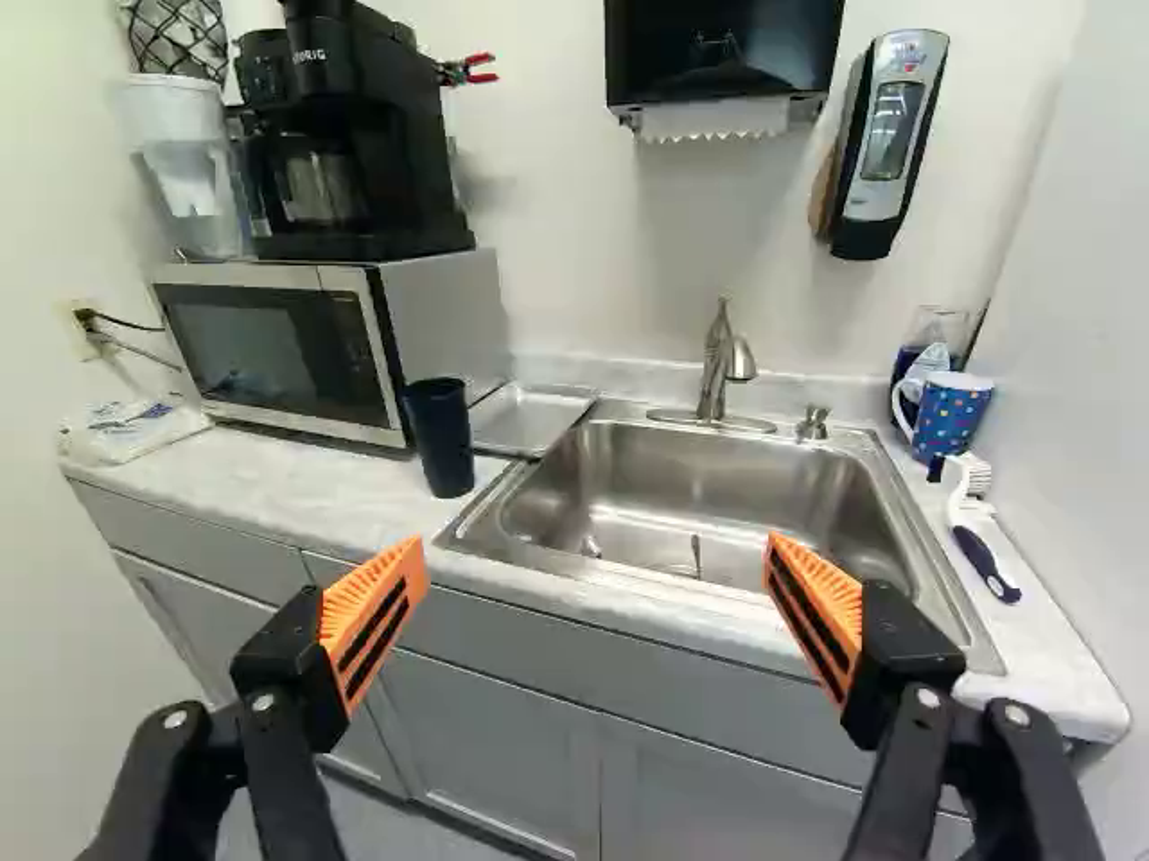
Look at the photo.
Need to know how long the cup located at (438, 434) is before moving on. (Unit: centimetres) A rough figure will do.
Best guess, 18 cm.
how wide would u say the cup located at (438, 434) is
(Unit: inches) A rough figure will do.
My estimate is 3 in.
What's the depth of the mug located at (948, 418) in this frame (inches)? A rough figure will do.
Depth: 26 in.
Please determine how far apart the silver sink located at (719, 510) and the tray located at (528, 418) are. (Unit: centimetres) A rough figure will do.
About 43 cm apart.
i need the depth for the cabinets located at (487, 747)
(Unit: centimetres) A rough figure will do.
It's about 70 cm away.
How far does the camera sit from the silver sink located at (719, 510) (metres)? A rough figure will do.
Roughly 0.87 m.
